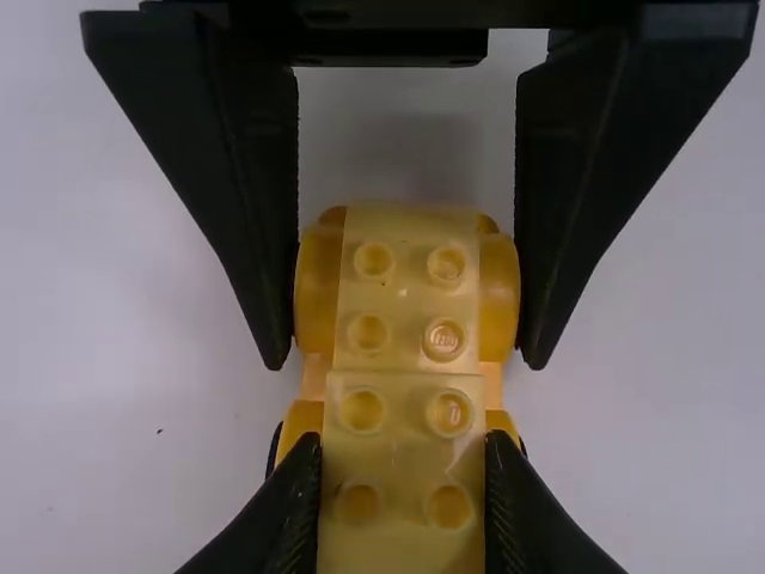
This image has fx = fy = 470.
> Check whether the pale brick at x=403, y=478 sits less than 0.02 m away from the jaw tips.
Yes
